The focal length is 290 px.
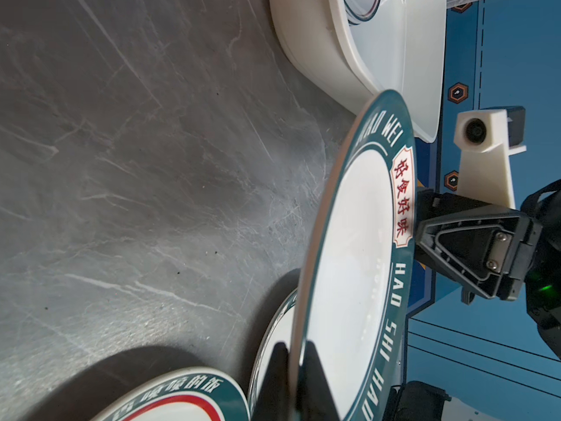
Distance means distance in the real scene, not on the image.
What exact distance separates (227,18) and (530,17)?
69.4cm

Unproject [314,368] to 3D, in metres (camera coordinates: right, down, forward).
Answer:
(0.009, 0.039, 0.080)

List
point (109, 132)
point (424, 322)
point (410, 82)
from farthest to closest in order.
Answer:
point (424, 322) > point (410, 82) > point (109, 132)

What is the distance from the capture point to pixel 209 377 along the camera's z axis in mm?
237

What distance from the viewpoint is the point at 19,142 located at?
15.3cm

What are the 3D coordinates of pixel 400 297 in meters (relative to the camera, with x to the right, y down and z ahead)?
(0.084, 0.057, 0.203)

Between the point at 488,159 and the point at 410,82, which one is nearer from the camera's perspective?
the point at 488,159

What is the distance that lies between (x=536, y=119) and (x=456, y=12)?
0.968 ft

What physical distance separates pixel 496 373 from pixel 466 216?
69.2 cm

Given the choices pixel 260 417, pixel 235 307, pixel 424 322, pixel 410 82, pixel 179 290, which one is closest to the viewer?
pixel 260 417

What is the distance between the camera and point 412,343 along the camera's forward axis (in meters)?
0.790

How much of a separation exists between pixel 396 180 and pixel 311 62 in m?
0.165

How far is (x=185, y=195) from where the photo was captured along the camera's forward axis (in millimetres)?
231

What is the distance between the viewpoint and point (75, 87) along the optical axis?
16.8cm

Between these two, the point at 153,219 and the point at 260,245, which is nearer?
the point at 153,219

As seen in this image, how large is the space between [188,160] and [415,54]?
54.4 centimetres

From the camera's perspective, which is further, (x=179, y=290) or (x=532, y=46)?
(x=532, y=46)

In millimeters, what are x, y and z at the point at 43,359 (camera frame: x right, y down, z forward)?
(-130, 76, 172)

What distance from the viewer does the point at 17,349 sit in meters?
0.163

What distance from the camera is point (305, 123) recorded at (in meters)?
0.350

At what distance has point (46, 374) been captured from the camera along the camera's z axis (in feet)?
0.570

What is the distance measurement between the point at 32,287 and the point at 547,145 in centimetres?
82.2

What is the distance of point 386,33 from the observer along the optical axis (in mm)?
519
